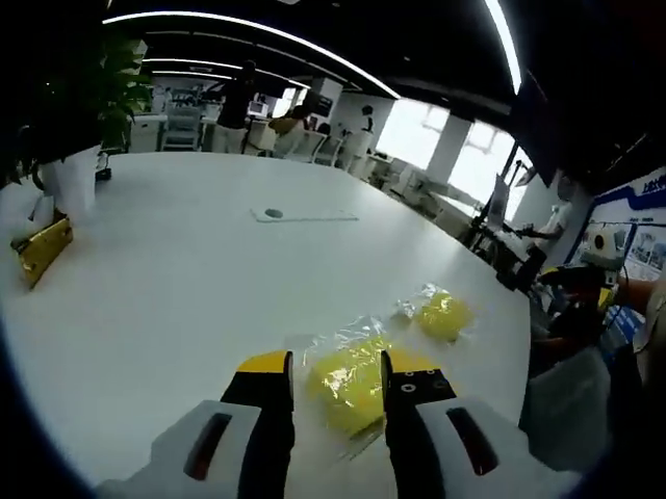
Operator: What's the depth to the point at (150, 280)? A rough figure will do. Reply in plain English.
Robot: The point at (150, 280) appears at a camera distance of 198 mm.
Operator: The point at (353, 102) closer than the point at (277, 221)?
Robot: no
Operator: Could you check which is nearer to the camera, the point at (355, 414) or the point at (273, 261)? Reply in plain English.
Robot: The nearer to the camera, of the point at (355, 414) and the point at (273, 261), is the point at (355, 414).
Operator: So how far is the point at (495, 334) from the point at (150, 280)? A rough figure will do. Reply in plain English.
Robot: In the real scene, the point at (495, 334) and the point at (150, 280) are separated by 597 mm, point to point.
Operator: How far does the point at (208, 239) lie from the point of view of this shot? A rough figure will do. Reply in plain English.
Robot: From the lens, the point at (208, 239) is about 310 mm away.
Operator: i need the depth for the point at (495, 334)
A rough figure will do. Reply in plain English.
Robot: The point at (495, 334) lies at roughly 346 mm from the camera.
